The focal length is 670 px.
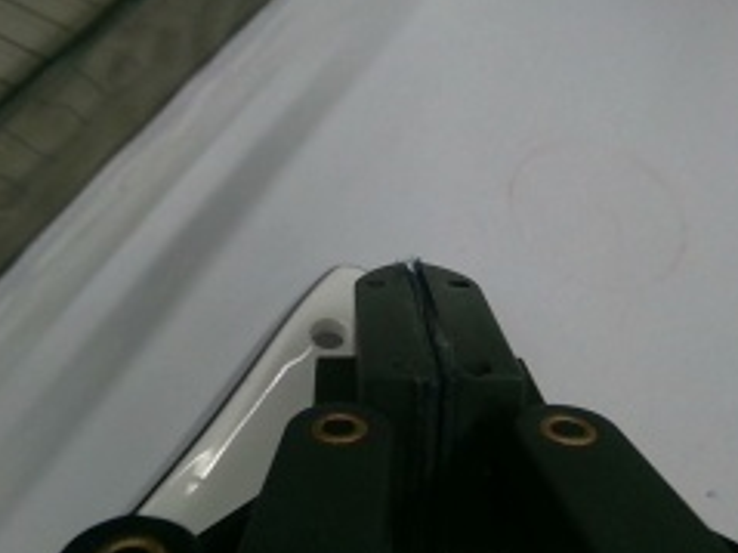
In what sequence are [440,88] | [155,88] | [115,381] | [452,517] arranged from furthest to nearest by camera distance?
[440,88]
[155,88]
[115,381]
[452,517]

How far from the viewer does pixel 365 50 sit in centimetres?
16.5

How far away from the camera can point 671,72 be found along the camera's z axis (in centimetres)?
17.3

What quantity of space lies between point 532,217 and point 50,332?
0.100m

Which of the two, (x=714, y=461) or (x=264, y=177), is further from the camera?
(x=264, y=177)

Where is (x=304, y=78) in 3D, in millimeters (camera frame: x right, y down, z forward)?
(-15, -47, 158)

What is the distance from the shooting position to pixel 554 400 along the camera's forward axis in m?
0.126

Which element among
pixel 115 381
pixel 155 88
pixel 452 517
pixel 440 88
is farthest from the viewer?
pixel 440 88

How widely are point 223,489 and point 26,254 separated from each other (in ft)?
0.217

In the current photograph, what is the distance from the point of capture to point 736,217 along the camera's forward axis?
152 millimetres

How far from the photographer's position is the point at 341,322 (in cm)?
11.3

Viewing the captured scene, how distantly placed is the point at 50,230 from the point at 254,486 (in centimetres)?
7.1

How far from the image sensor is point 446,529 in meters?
0.076

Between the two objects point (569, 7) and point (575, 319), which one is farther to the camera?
point (569, 7)

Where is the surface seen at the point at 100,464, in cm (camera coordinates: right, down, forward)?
(-4.5, 3.2, 11.1)

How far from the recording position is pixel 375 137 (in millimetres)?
152

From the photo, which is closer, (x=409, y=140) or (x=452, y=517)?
(x=452, y=517)

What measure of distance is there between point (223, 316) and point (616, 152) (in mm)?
98

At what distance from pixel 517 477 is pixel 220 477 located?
46 mm

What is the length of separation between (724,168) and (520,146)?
49mm

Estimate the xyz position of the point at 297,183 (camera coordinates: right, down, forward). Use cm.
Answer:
(-1.5, -2.0, 14.4)

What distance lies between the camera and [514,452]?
0.229ft

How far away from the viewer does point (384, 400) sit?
0.076 meters
